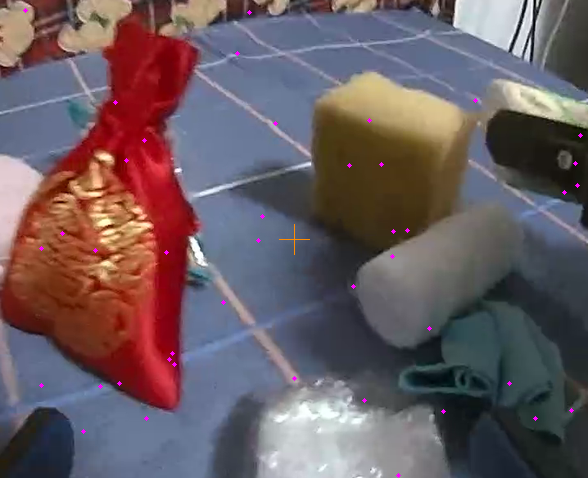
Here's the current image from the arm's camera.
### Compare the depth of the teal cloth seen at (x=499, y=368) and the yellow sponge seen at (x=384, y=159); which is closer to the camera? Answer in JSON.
{"answer": "teal cloth"}

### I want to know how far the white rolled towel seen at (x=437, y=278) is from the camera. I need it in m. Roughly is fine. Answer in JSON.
{"answer_m": 0.16}

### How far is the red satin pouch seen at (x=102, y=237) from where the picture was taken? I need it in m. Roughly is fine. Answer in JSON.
{"answer_m": 0.14}

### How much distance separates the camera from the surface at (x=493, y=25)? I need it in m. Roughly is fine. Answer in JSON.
{"answer_m": 0.73}

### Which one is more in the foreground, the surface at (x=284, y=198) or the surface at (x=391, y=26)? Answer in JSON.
{"answer": "surface at (x=284, y=198)"}

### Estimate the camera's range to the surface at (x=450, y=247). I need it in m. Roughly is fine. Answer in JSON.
{"answer_m": 0.17}

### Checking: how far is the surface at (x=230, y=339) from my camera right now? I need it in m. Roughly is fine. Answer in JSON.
{"answer_m": 0.18}

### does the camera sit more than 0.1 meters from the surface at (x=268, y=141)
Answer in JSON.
{"answer": true}

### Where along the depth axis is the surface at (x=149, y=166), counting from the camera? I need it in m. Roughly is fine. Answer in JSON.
{"answer_m": 0.15}

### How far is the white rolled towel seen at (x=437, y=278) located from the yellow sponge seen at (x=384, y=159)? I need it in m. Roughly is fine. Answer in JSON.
{"answer_m": 0.05}

